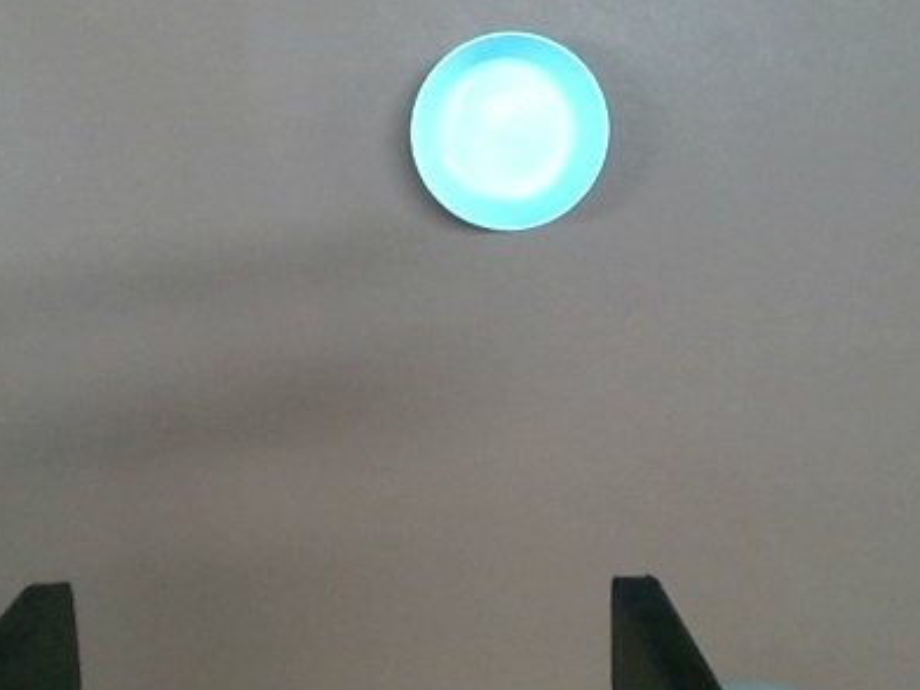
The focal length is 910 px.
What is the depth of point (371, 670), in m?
0.663
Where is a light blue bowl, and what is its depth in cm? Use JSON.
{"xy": [510, 109], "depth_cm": 58.7}
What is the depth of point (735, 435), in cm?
62.2
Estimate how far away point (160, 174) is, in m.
0.612
